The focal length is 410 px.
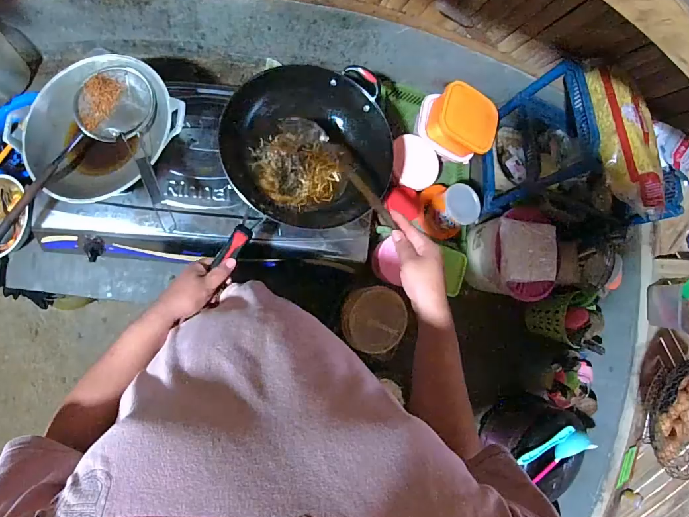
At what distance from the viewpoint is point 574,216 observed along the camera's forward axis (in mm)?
910

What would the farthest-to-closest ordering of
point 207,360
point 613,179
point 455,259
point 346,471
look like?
point 455,259
point 613,179
point 207,360
point 346,471

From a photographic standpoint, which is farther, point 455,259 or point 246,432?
point 455,259

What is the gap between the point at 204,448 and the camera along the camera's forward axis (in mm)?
241

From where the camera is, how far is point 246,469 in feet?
0.763

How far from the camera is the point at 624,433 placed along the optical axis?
83.0cm

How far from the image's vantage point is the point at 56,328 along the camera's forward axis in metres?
1.282

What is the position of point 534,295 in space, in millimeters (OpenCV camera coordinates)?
(460, 75, 900)

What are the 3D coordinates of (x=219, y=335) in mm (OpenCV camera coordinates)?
(-129, 79, 401)

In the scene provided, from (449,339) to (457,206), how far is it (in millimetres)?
382

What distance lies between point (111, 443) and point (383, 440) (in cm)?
20.3

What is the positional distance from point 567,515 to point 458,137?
3.507 feet

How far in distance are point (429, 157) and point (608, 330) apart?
0.659m

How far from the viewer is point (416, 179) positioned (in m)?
0.918

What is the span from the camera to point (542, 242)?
34.86 inches

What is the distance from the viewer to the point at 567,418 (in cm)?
93.5

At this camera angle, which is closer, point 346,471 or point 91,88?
point 346,471

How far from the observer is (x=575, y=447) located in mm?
792

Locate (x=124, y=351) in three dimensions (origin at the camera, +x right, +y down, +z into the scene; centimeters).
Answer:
(-29.2, 12.0, 47.4)

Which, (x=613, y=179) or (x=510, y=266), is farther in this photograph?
(x=510, y=266)

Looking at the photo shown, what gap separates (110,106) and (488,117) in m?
0.822

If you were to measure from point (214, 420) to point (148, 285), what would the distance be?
0.642m

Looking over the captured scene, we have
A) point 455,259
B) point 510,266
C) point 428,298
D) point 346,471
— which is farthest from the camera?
point 455,259
